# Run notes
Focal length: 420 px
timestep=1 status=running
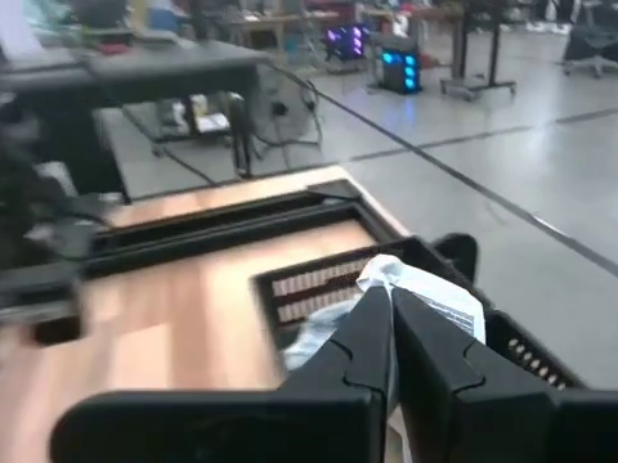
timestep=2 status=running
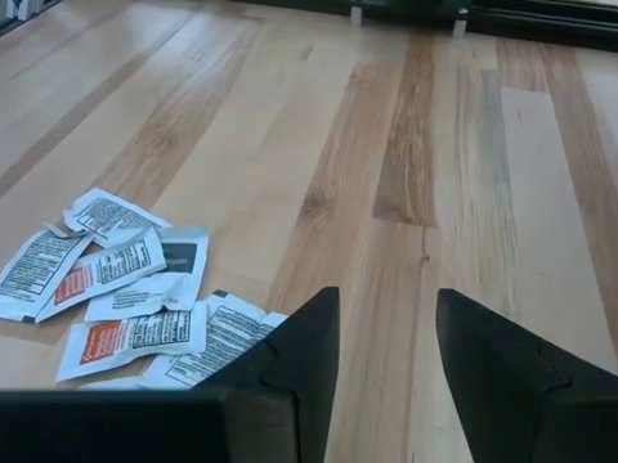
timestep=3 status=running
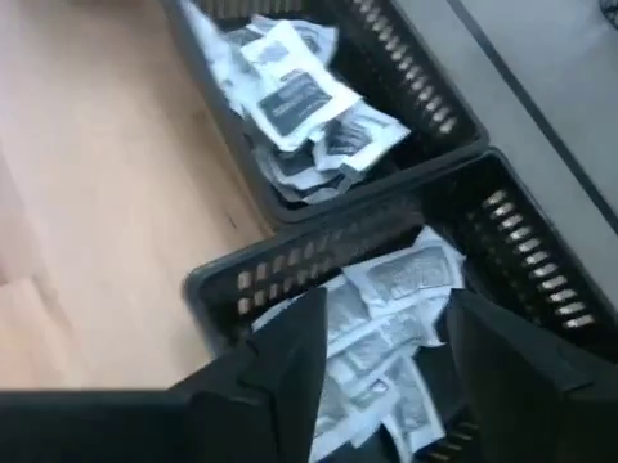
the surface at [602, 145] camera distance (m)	1.51
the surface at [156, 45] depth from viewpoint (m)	0.23
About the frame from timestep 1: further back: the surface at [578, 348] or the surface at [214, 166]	surface at [214, 166]
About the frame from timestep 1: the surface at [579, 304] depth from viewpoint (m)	1.54
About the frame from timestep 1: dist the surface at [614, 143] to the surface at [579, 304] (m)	2.12
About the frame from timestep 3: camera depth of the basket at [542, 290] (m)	0.19
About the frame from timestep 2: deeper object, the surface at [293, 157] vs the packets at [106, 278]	surface at [293, 157]
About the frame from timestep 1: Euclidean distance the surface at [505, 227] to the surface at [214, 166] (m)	2.14
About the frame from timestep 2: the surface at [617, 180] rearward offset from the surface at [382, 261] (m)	0.04
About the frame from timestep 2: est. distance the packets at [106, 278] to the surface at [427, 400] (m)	0.17
